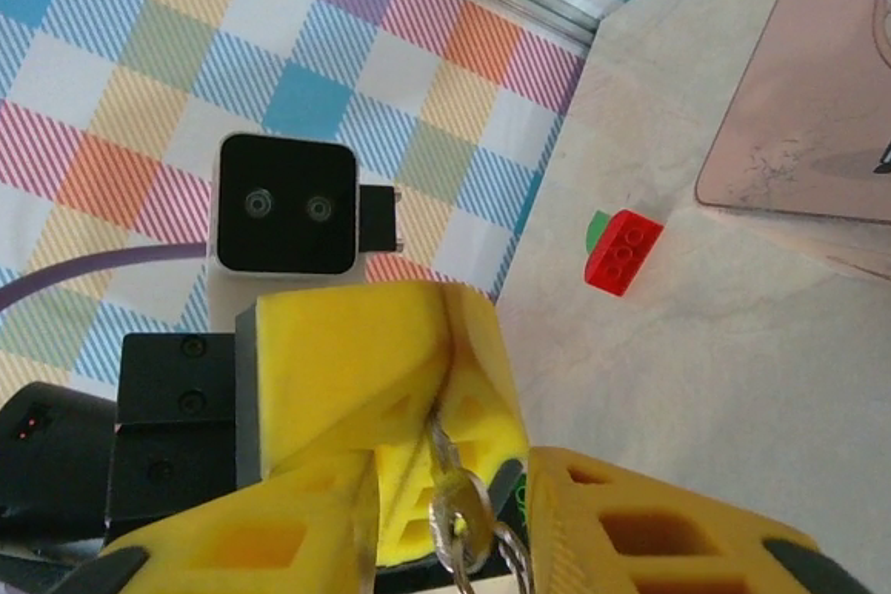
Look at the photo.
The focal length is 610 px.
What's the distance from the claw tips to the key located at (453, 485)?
Roughly 0.004 meters

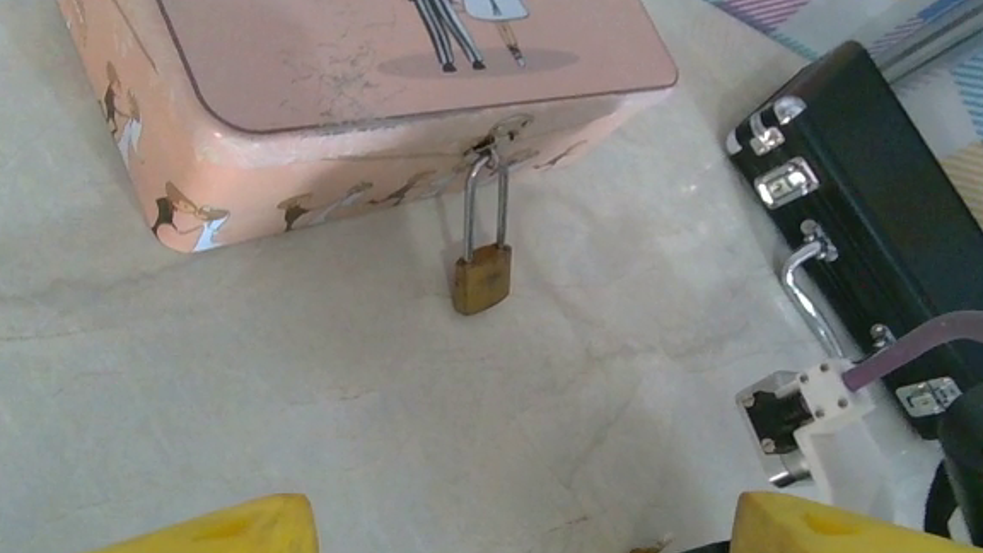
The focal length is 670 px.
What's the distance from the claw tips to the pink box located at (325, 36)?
Roughly 0.180 meters

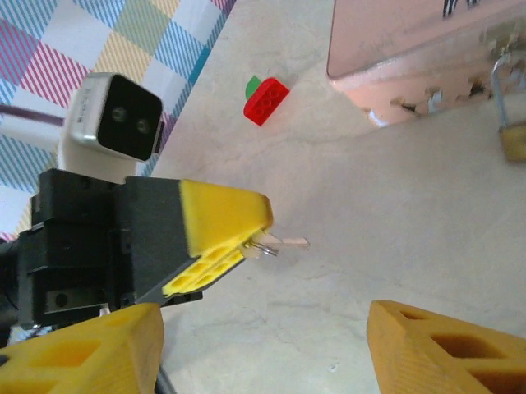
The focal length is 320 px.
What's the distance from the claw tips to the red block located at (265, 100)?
Roughly 0.383 meters

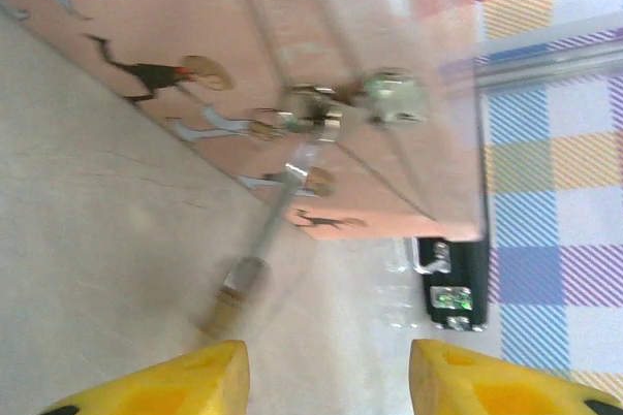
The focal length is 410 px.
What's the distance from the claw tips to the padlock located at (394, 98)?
Roughly 0.064 meters

